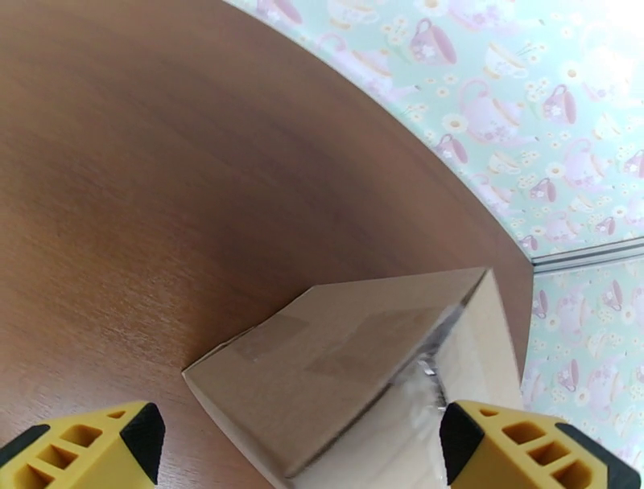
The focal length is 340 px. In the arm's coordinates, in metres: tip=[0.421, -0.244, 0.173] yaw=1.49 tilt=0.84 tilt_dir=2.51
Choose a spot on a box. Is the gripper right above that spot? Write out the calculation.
Box: at (320, 411)
Where the gripper would land: (199, 365)
Error right in the image ≈ 0.011 m
Error up in the image ≈ -0.001 m
Image right, in the arm's axes = (cos(yaw), sin(yaw)) = (cos(1.49), sin(1.49)) = (0.081, 0.997)
Image up, in the arm's axes = (-sin(yaw), cos(yaw)) = (-0.997, 0.081)
Move = error right × image right + error up × image up = 0.011 × (0.081, 0.997) + (-0.001) × (-0.997, 0.081) = (0.002, 0.011) m
New position = tip + move = (0.421, -0.244) + (0.002, 0.011) = (0.423, -0.233) m
Length of the move = √(0.002² + 0.011²) = 0.011 m
Lined up (within 0.02 m)? 0.011 < 0.02, so yes
